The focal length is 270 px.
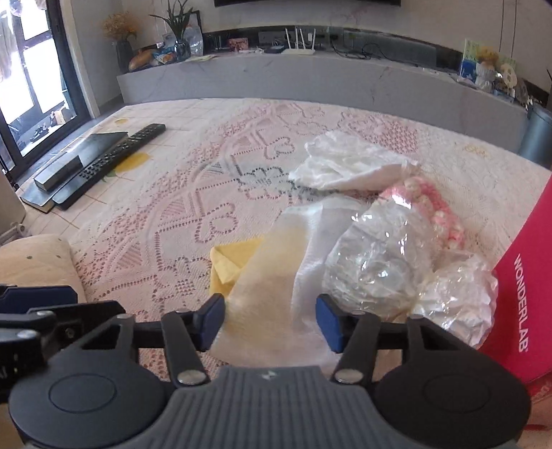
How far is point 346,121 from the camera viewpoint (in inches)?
14.93

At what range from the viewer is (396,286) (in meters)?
0.13

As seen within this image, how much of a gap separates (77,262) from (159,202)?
4.35 inches

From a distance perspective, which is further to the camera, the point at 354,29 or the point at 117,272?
the point at 354,29

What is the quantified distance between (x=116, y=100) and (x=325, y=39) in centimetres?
193.1

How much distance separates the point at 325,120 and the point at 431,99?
126.1cm

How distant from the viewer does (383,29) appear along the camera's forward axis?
1.21 m

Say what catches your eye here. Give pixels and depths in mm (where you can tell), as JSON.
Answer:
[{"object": "red box marked WONDERLAB", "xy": [526, 267]}, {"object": "white satin cloth", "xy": [351, 167], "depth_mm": 237}, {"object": "yellow cloth", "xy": [233, 260], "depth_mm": 198}, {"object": "white mesh pouch", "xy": [276, 278]}]

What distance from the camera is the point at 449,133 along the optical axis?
36.3cm

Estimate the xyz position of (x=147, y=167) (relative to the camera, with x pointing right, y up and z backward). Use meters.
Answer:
(-0.171, 0.078, -0.325)

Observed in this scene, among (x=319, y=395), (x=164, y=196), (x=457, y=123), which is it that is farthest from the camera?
(x=457, y=123)

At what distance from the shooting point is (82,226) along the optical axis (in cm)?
25.0

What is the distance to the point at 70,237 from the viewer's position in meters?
0.24

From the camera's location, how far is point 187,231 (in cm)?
23.3

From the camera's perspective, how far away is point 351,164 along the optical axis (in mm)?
239

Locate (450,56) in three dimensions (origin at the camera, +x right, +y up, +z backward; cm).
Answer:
(107.3, 104.7, -114.6)

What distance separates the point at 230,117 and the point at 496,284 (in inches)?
16.12

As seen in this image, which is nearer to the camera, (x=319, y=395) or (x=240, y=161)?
(x=319, y=395)
